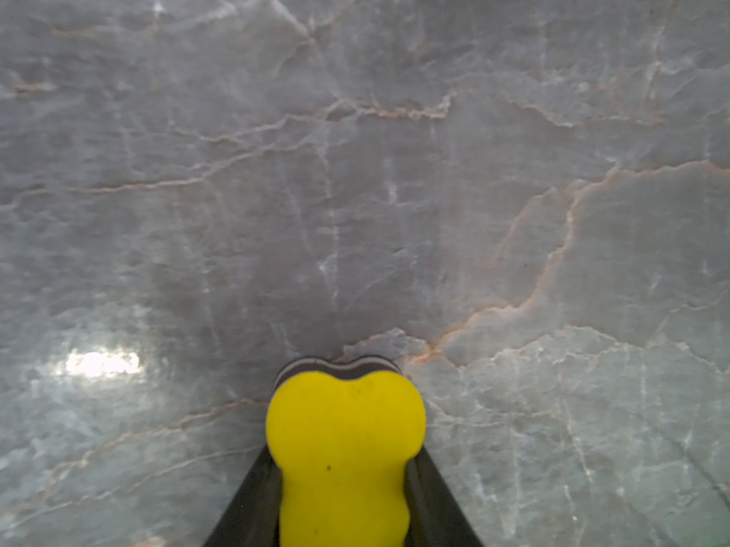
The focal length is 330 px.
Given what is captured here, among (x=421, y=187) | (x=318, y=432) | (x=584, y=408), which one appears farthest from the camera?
(x=584, y=408)

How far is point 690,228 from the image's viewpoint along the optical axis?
0.12 metres

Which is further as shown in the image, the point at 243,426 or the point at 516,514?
the point at 516,514

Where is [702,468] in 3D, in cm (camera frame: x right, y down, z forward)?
(13.3, 7.2, 14.3)

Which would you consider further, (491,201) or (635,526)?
(635,526)

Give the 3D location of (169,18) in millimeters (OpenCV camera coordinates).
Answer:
(-47, -57, 75)

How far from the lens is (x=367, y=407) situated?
7.8cm

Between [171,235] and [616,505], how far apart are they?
0.18 meters

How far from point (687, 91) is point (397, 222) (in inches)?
4.06

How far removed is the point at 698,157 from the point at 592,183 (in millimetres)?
41

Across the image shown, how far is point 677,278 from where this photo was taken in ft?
0.41

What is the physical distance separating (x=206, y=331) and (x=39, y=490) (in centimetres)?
6.1

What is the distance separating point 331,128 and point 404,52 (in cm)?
2.7

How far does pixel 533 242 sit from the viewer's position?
0.11 meters

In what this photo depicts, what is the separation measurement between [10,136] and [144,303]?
1.84 inches

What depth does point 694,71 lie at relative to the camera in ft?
0.37

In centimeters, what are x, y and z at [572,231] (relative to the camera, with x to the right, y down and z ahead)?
(6.6, -1.3, 11.1)

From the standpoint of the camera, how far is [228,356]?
0.296 feet

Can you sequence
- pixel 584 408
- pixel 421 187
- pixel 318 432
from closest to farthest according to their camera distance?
1. pixel 318 432
2. pixel 421 187
3. pixel 584 408

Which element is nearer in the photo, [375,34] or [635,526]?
[375,34]

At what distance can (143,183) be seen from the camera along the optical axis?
0.08 meters

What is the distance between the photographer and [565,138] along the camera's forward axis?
0.347ft

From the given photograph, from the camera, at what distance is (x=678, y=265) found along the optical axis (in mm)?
124
